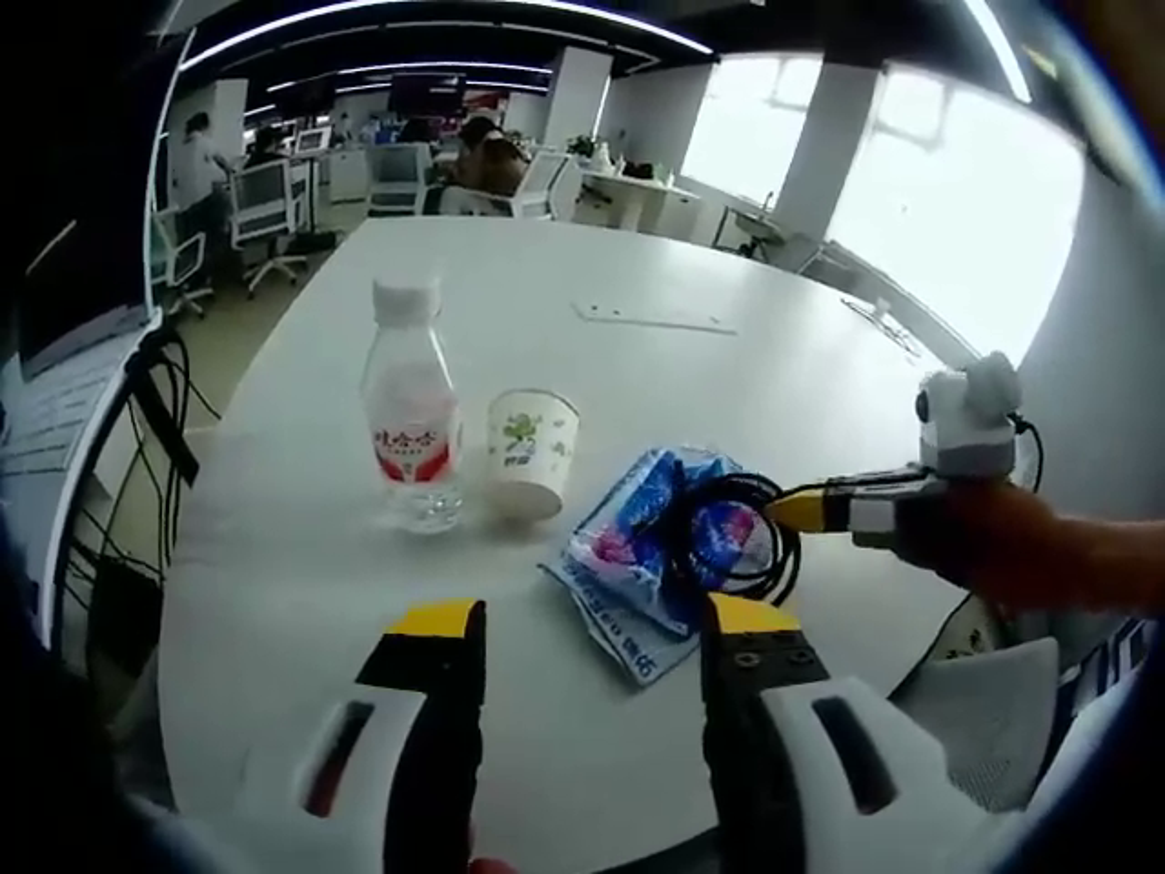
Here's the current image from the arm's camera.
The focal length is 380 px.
Question: how big is the white paper cup lengthwise
Answer: about 0.10m

Question: Measure the width of the white paper cup from the image.
Answer: about 0.06m

Question: Estimate the distance between the camera and the thin flat strip.
Answer: about 0.58m

Question: Guess how far the round white table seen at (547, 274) is from the lens.
Answer: about 0.63m

